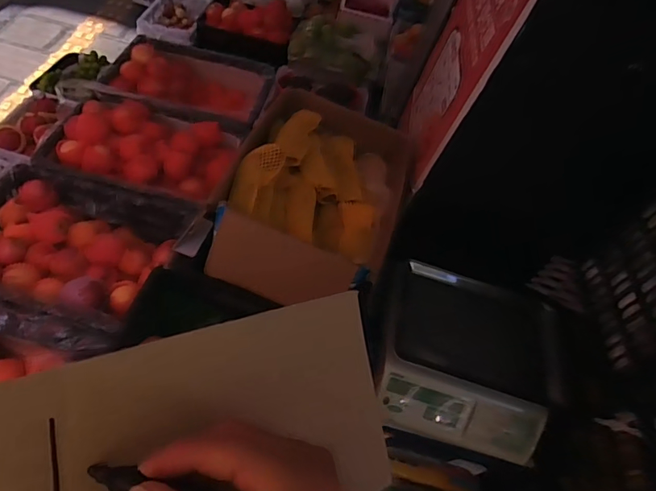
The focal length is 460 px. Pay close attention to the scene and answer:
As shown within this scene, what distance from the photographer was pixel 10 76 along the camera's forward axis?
6.867 feet

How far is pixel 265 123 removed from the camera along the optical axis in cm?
104.1

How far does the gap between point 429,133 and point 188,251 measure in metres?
0.60

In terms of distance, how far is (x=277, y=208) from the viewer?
925 millimetres

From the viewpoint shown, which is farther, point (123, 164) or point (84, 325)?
point (123, 164)

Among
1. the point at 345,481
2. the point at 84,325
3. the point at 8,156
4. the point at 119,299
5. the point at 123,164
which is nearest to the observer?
the point at 345,481

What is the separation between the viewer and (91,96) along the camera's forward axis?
4.100 ft

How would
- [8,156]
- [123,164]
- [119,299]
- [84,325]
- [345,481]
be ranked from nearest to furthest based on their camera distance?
1. [345,481]
2. [84,325]
3. [119,299]
4. [123,164]
5. [8,156]

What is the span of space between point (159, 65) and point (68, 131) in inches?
16.93

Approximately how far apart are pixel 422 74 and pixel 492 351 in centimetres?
72.3

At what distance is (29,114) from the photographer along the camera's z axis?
5.101 ft

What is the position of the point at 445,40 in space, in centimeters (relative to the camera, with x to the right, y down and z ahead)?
(28.3, -50.3, 115.6)

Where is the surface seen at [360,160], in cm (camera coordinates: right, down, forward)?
(7.5, -20.4, 111.4)

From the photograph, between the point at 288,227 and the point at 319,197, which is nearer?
the point at 288,227

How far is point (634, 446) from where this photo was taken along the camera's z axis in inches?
31.95

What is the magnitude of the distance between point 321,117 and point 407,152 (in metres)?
0.22

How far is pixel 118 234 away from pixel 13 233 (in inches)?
8.88

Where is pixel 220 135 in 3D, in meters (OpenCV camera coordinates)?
(-0.314, -0.322, 1.316)

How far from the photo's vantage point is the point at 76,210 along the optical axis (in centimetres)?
111.9

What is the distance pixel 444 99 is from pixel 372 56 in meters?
1.59

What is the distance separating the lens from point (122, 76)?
1.34 meters

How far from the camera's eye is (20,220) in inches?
39.01

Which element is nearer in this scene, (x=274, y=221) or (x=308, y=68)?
(x=274, y=221)
